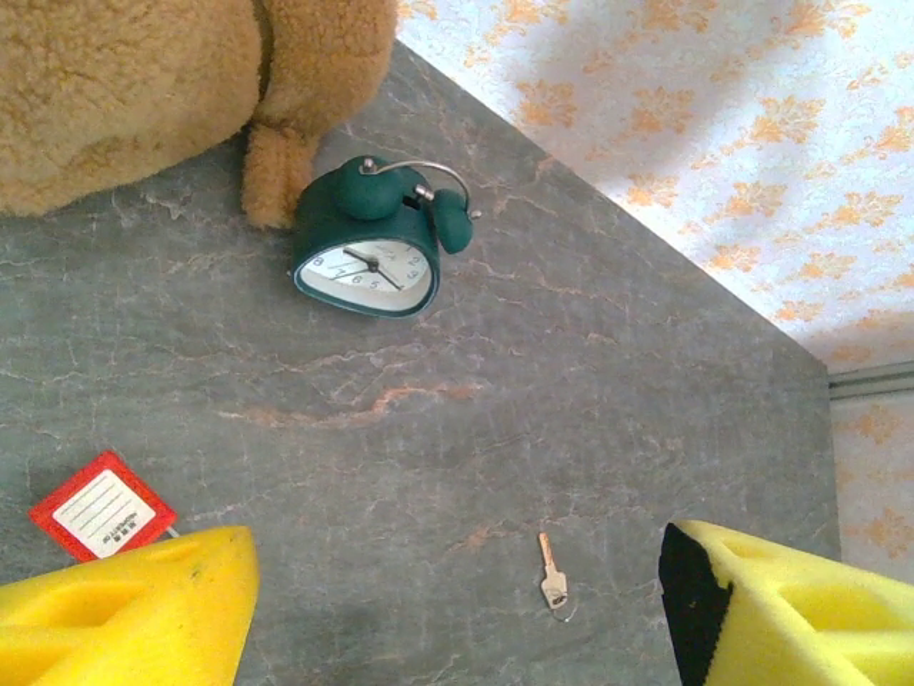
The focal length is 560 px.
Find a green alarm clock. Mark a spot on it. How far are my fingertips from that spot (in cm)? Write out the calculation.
Where the fingertips would meet: at (457, 552), depth: about 9.4 cm
Green alarm clock: at (373, 222), depth: about 28.9 cm
Ahead = object depth - fingertip depth = 28.9 - 9.4 = 19.5 cm
Right of the fingertips: about -4.1 cm
Down from the fingertips: about -9.7 cm
Total distance = sqrt(ahead^2 + right^2 + down^2) = sqrt(19.5^2 + (-4.1)^2 + (-9.7)^2) = 22.2 cm
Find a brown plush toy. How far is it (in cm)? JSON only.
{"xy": [119, 89], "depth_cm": 20.9}
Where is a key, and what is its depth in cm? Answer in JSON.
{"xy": [553, 586], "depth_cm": 40.6}
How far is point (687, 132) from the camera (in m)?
0.467
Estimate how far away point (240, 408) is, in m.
0.307
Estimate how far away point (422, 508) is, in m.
0.360
